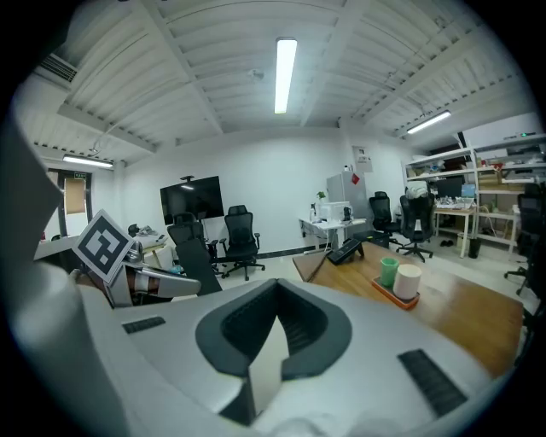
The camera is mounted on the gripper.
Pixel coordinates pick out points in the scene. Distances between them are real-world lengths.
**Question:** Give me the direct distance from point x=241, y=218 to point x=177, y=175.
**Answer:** About 171.1 cm, straight-line.

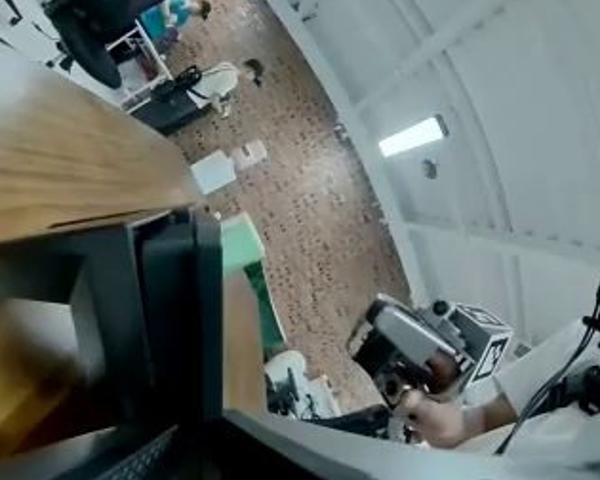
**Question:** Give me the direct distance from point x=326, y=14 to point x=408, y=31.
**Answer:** About 118.0 cm, straight-line.

